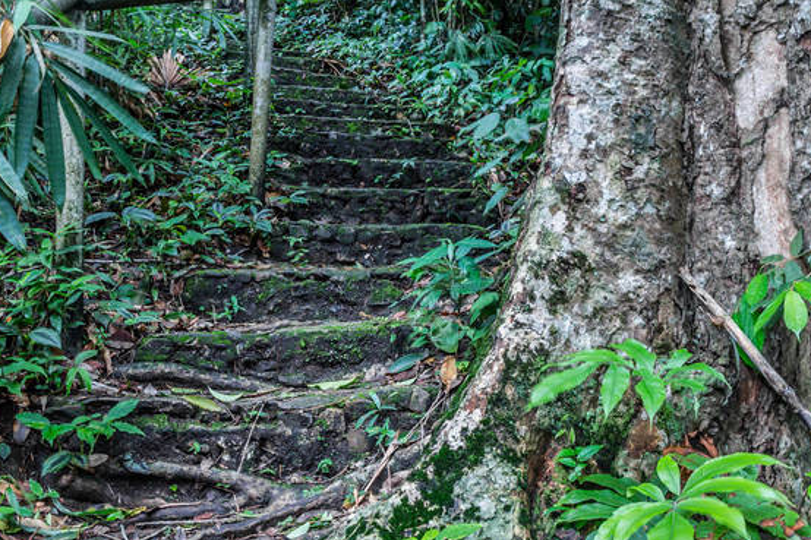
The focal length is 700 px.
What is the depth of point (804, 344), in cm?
173.2
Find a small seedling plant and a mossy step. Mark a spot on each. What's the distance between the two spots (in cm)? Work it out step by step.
Small seedling plant: pixel (627, 372), depth ~ 136.8 cm
Mossy step: pixel (268, 425), depth ~ 230.8 cm
Gap across the image ~ 94.7 cm
Depth gap = 230.8 - 136.8 = 94.0 cm
Distance = sqrt(gap across the image**2 + depth gap**2) = sqrt(94.7**2 + 94.0**2) = 133.4 cm
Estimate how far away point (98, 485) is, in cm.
212.8
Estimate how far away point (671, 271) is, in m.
1.823
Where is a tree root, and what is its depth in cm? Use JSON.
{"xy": [233, 530], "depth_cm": 198.3}
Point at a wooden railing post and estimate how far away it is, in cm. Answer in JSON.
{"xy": [72, 176], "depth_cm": 253.6}
